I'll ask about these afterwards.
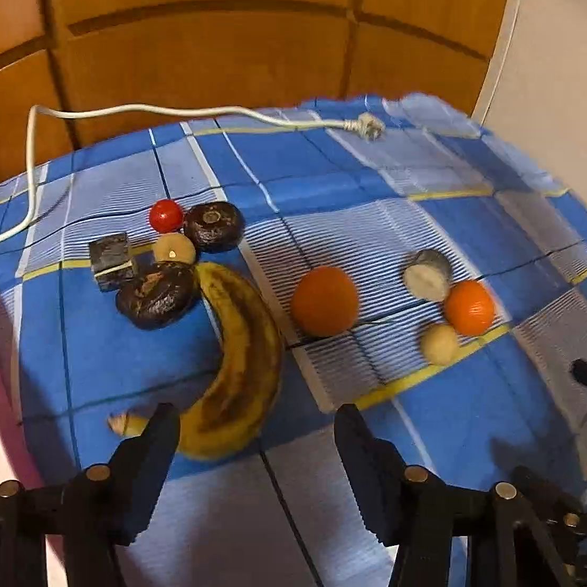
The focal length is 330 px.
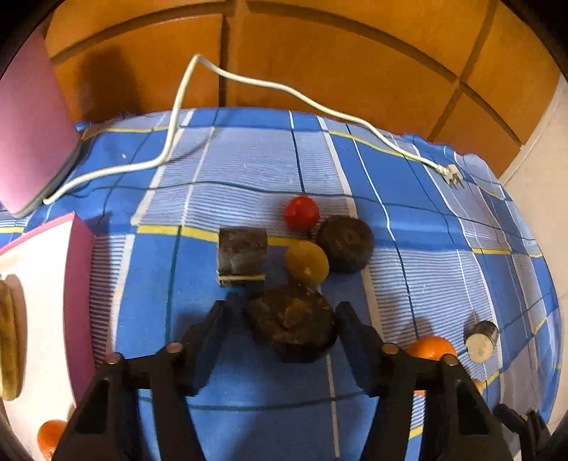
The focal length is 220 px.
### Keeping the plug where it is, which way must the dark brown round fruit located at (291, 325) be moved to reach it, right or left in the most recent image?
right

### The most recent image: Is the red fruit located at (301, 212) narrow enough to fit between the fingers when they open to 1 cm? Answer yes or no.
no

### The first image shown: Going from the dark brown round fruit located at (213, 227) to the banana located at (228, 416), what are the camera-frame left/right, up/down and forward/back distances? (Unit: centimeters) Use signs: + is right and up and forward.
1.6, -10.6, -7.0

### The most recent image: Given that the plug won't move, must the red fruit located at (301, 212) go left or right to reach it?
right

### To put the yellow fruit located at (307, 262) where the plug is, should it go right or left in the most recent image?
right

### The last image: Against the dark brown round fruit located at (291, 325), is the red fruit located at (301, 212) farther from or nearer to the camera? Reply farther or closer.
farther

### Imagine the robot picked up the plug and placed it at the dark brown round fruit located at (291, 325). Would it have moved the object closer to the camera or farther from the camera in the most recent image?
closer

